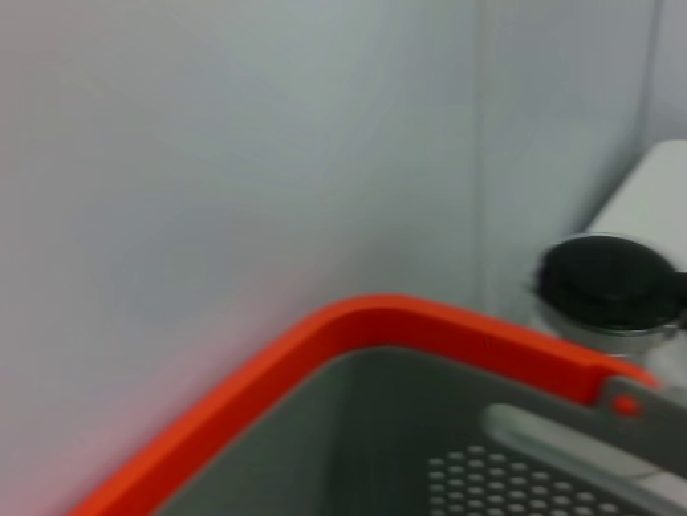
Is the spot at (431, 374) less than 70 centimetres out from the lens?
Yes
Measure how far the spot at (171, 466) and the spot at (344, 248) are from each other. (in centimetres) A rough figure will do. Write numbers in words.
Thirteen centimetres
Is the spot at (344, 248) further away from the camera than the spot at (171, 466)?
Yes
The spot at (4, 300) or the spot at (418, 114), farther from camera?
The spot at (418, 114)
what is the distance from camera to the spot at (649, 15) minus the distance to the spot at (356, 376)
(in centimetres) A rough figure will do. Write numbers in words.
Thirty-two centimetres
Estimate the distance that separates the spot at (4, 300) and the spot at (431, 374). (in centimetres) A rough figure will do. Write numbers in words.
Nineteen centimetres
